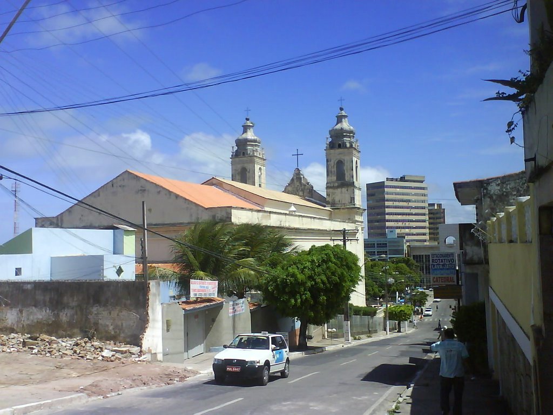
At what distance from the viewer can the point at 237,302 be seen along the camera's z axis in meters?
28.4

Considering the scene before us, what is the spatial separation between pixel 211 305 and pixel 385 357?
875 centimetres

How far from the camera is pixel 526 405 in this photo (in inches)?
311

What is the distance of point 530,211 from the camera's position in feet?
23.5

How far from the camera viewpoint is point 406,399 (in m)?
13.7

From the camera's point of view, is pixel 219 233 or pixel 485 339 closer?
pixel 485 339

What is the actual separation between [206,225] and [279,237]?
16.4ft

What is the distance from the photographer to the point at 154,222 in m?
43.1

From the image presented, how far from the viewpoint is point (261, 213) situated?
44406mm

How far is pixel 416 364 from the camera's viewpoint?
76.5 feet

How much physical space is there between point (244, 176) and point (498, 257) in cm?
6059

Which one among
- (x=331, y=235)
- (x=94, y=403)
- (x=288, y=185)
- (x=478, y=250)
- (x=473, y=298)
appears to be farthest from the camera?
(x=288, y=185)

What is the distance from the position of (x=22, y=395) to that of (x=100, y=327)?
7.10 metres

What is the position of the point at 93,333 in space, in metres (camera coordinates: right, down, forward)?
(-6.15, 4.23, 20.16)

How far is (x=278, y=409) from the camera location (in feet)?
40.8

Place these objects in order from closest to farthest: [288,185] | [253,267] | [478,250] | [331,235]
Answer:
1. [478,250]
2. [253,267]
3. [331,235]
4. [288,185]

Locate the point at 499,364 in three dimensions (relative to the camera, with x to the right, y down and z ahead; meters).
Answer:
(4.83, 3.40, 12.98)

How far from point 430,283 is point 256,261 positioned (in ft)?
38.7

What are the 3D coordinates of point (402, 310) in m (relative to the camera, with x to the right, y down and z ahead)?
(13.70, 11.24, 65.06)

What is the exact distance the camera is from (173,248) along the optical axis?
35.6 metres

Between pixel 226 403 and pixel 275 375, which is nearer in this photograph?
pixel 226 403

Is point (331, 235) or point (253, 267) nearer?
point (253, 267)

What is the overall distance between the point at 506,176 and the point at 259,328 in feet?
62.6
